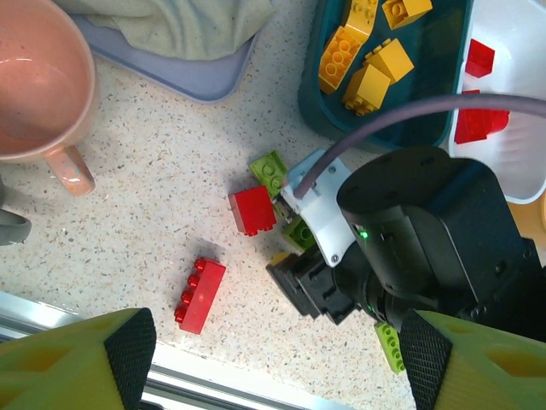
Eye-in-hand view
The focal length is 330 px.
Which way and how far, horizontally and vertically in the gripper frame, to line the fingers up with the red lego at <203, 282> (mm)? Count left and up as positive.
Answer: [66, -123]
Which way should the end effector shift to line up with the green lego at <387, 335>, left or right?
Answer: right
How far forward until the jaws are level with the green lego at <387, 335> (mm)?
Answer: 205
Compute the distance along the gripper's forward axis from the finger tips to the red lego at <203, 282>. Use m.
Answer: 0.163
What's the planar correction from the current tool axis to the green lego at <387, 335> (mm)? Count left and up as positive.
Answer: [-127, -234]
